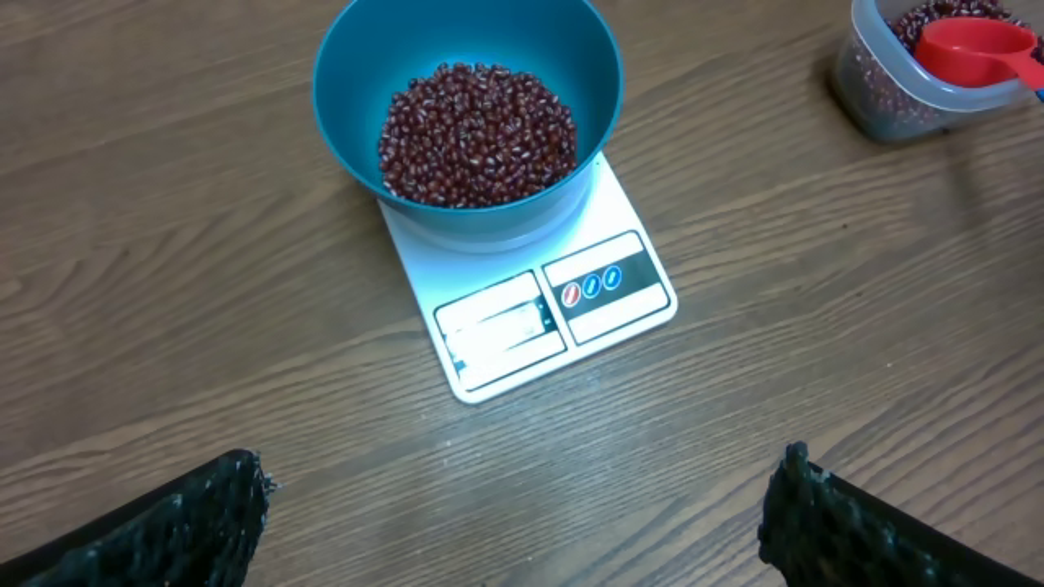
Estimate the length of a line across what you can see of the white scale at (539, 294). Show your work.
Physical size ≈ 15.0 cm
Opposite edges: (420, 307), (638, 220)
Apparent size = √((638 - 420)² + (307 - 220)²) = 235 px
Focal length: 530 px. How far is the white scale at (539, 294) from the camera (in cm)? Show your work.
Depth = focal length × physical size / apparent size = 530 × 15.0 / 235 = 33.8 cm
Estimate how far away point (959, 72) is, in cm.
35.2
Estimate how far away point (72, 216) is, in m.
0.36
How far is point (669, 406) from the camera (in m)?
0.33
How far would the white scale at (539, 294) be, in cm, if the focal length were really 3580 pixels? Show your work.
Depth = focal length × physical size / apparent size = 3580 × 15.0 / 235 = 228.5 cm
